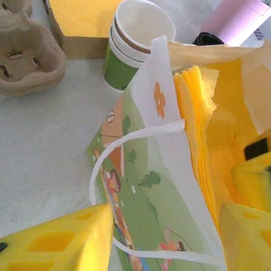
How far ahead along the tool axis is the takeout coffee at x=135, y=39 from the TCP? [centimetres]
Still 27.3 cm.
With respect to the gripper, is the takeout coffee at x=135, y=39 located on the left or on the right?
Pretty sure it's left.
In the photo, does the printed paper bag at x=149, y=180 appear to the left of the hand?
Yes.
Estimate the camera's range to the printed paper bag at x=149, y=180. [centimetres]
Approximately 18.8 cm.
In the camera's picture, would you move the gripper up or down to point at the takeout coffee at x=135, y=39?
Should be up.
